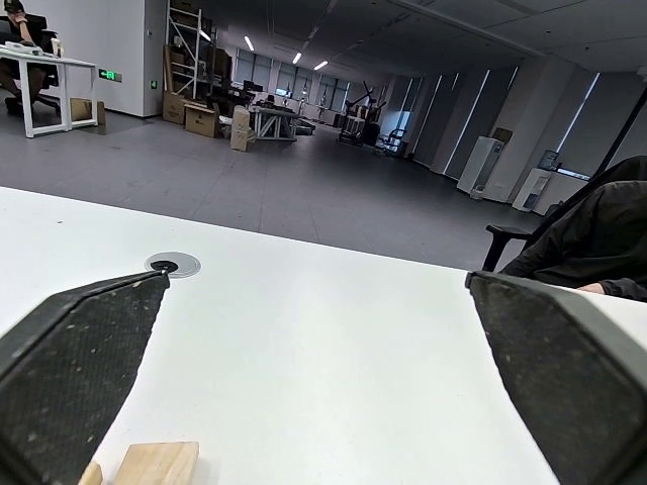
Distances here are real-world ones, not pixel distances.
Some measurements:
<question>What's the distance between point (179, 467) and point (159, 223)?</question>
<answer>Close to 0.331 m.</answer>
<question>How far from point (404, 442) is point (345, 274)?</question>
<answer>I get 0.220 m.</answer>
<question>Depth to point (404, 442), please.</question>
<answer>Point (404, 442) sits about 0.222 m away.</answer>
